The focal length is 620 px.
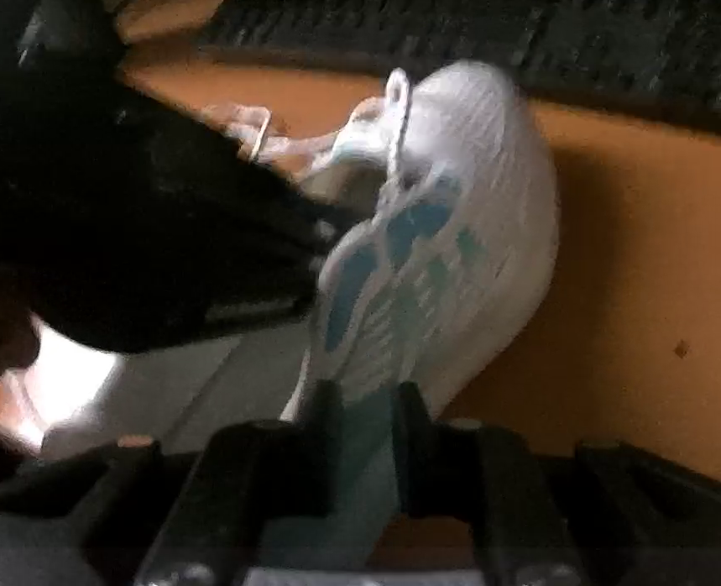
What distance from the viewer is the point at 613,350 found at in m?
0.24

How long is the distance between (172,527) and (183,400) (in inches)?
6.47

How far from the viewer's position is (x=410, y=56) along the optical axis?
1.197 ft

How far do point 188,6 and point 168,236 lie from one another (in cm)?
51.1

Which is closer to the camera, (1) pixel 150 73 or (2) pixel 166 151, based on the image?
(2) pixel 166 151

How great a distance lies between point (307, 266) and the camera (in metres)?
0.17

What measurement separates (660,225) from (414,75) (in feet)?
0.58

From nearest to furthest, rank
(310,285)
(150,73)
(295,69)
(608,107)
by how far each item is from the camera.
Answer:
(310,285) → (608,107) → (295,69) → (150,73)

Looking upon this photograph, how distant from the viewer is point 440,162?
9.54 inches

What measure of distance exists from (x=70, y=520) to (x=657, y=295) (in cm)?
24.6

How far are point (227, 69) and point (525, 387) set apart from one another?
1.132ft

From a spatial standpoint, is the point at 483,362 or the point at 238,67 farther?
the point at 238,67

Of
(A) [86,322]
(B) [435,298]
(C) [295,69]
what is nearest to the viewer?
(A) [86,322]

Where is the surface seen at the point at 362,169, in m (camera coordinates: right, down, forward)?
(0.001, -0.050, 0.253)

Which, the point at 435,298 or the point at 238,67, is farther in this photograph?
the point at 238,67

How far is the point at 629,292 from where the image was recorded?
0.25 metres

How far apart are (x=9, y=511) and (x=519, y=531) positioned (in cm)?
6.2

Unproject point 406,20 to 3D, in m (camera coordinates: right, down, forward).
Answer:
(0.030, -0.176, 0.380)

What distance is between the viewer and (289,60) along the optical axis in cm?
42.0

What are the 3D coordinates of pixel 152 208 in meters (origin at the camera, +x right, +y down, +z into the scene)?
(-0.050, -0.020, 0.144)

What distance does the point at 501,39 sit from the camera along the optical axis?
13.50 inches

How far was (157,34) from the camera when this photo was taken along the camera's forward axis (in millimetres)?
543

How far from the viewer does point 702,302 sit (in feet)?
0.79
